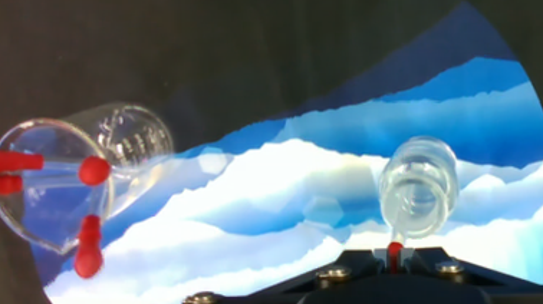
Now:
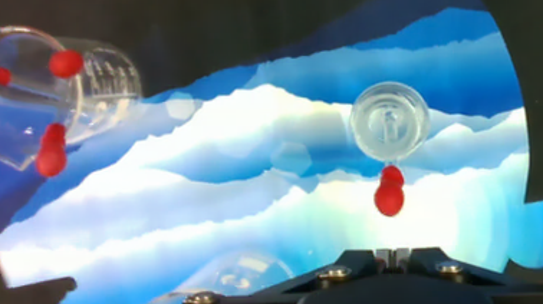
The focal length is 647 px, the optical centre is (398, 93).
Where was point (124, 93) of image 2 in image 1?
[155, 159]
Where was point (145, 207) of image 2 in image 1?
[186, 256]
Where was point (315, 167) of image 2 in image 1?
[347, 218]
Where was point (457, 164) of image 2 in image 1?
[489, 215]
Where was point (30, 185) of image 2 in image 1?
hidden
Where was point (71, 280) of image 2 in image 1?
out of view
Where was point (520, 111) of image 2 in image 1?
out of view
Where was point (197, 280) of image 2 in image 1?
out of view
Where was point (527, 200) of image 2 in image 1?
out of view
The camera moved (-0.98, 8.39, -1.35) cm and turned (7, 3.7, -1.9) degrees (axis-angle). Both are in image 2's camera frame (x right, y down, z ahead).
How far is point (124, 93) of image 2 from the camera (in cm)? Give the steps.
In image 1: (155, 159)
Lens distortion: small
Without the rotation = (155, 159) rotated by (-7, -3.7, 1.9) degrees = (97, 234)
Parallax in y = 234 - 93 = 141 px
Pixels from centre = 234 - 93 = 141 px
Depth = (focal length * move down - pixels from centre * move ahead) / parallax = (647 * 8.39 - 141 * (-1.35)) / 141 = (5428.33 - (-190.35)) / 141 = 5618.68 / 141 = 39.8 cm
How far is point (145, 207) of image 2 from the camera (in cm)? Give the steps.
In image 1: (186, 256)
Lens distortion: small
Without the rotation = (186, 256) rotated by (-7, -3.7, 1.9) degrees = (122, 340)
Parallax in y = 340 - 207 = 133 px
Pixels from centre = 340 - 93 = 247 px
Depth = (focal length * move down - pixels from centre * move ahead) / parallax = (647 * 8.39 - 247 * (-1.35)) / 133 = (5428.33 - (-333.45)) / 133 = 5761.78 / 133 = 43.3 cm
